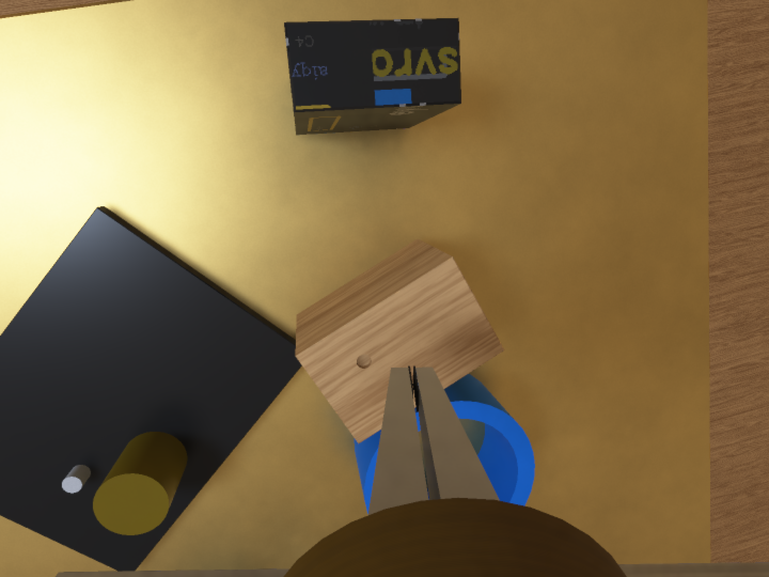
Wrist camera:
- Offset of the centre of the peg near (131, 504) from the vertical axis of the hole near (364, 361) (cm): 13 centimeters
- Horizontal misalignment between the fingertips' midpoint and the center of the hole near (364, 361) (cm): 2 centimeters
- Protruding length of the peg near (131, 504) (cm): 4 centimeters
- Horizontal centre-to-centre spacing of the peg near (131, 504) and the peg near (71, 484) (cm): 4 centimeters
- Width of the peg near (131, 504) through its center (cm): 3 centimeters
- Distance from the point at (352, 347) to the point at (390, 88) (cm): 11 centimeters
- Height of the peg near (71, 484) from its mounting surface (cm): 1 centimeter
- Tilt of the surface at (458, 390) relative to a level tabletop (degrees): 90 deg
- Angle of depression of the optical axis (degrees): 74 deg
